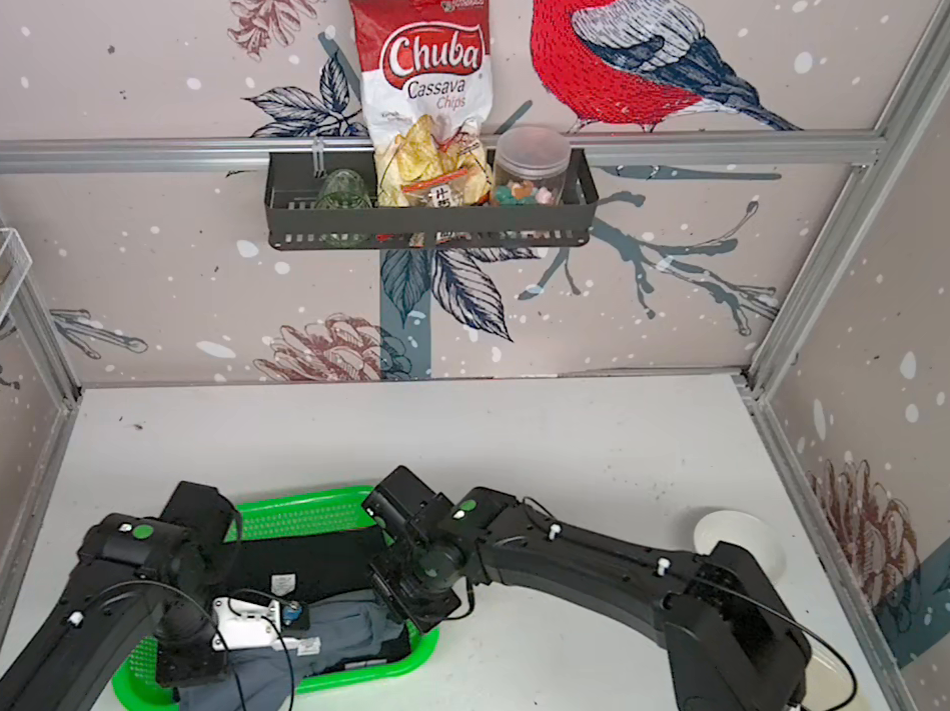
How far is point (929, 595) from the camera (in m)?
0.905
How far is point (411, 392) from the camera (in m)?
1.265
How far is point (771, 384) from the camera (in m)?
1.245
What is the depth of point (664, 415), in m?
1.202
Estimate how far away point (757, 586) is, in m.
0.528
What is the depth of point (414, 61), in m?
0.797
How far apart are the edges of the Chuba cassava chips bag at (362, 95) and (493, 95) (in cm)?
16.6
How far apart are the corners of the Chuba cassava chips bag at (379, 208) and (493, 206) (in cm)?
14.3
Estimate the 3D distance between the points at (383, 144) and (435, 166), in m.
0.066
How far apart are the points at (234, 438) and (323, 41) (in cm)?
60.6
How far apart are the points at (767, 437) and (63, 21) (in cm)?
118.2
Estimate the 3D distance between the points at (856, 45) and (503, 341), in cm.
60.0
